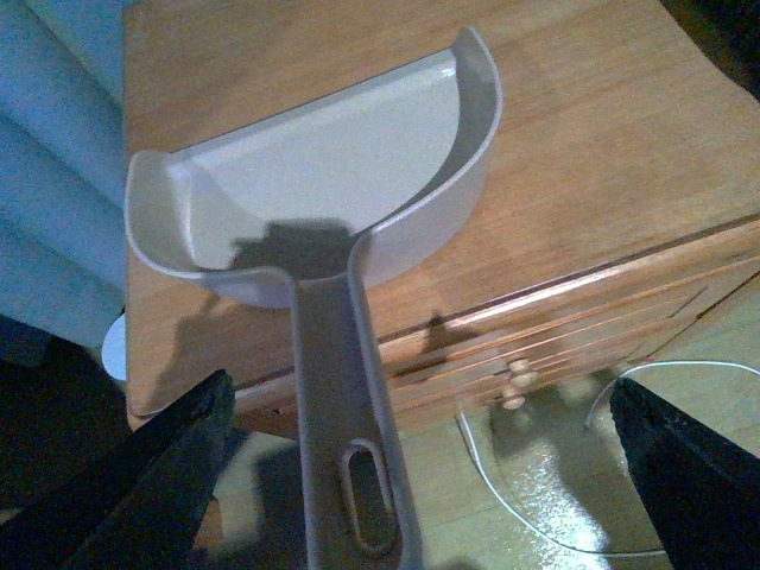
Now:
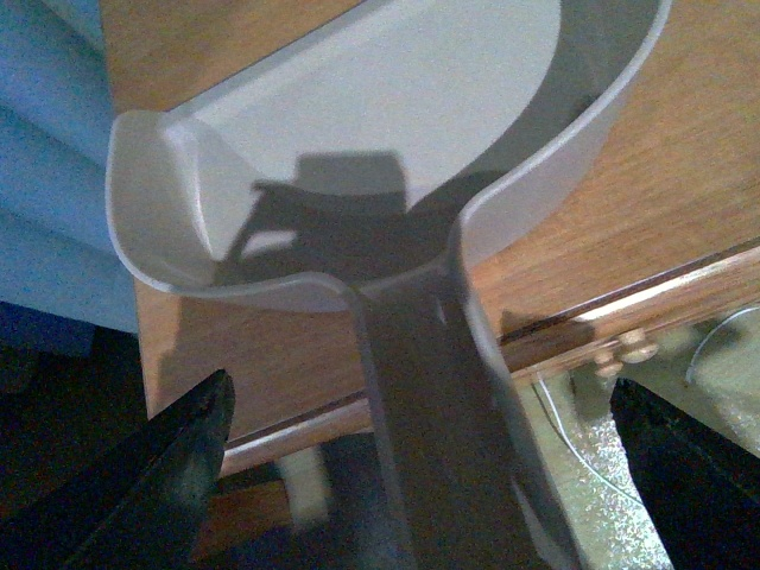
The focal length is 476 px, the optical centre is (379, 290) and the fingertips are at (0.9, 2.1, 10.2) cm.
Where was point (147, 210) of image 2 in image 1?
[153, 220]
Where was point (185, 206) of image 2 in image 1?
[179, 221]
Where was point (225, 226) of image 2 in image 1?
[206, 240]
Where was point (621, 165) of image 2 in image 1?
[484, 226]
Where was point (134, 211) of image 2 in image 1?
[143, 219]
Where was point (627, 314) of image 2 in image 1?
[483, 322]
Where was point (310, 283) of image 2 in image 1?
[266, 272]
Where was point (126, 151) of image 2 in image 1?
[140, 178]
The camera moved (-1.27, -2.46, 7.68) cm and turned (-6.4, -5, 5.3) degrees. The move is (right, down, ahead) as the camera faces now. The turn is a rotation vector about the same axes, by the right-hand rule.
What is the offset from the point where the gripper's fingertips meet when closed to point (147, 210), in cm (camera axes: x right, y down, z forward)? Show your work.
In image 1: (153, 220)
Lens distortion: small
Corrected for the turn = (153, 220) rotated by (6.4, 5, -5.3) degrees = (190, 187)
Parallax in x = 190 - 147 = 43 px
Pixels from centre = 190 - 379 = -189 px
Depth = (focal length × move right - pixels from centre × move ahead) / parallax = (476 × (-1.27) - (-189) × 7.68) / 43 = (-604.52 - (-1451.52)) / 43 = 847 / 43 = 19.7 cm
Right of the camera = (x - centre x) × depth / focal length = (147 - 379) × 19.7 / 476 = -9.6 cm
Down from the camera = (y - centre y) × depth / focal length = (210 - 290) × 19.7 / 476 = -3.3 cm
Offset = (right, down, depth) - fingertips = (-9.6, -3.3, 19.7) - (0.9, 2.1, 10.2) = (-10.5, -5.4, 9.5) cm
Between the fingers? no
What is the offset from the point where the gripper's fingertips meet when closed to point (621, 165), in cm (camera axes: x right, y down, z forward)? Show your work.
In image 1: (484, 226)
Lens distortion: small
Corrected for the turn = (484, 226) rotated by (6.4, 5, -5.3) degrees = (522, 157)
Parallax in x = 522 - 621 = -99 px
Pixels from centre = 522 - 379 = 143 px
Depth = (focal length × move right - pixels from centre × move ahead) / parallax = (476 × (-1.27) - 143 × 7.68) / (-99) = (-604.52 - 1098.24) / (-99) = -1702.76 / (-99) = 17.2 cm
Right of the camera ≈ 8.9 cm
Down from the camera ≈ -4.6 cm
Offset = (right, down, depth) - fingertips = (8.9, -4.6, 17.2) - (0.9, 2.1, 10.2) = (8.0, -6.7, 7.0) cm
Between the fingers? no
